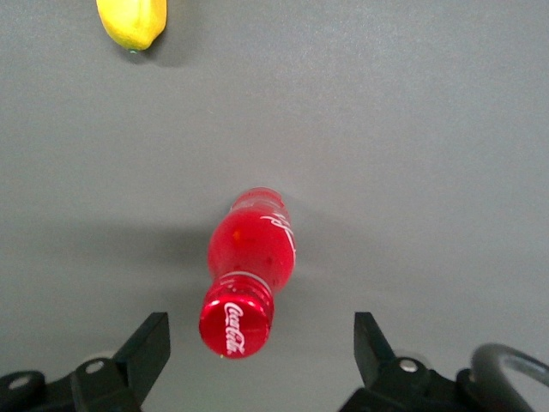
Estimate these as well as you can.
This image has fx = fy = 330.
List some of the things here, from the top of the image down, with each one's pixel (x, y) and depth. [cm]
- yellow lemon: [134, 25], 23.3 cm
- red coca-cola bottle: [251, 255], 15.3 cm

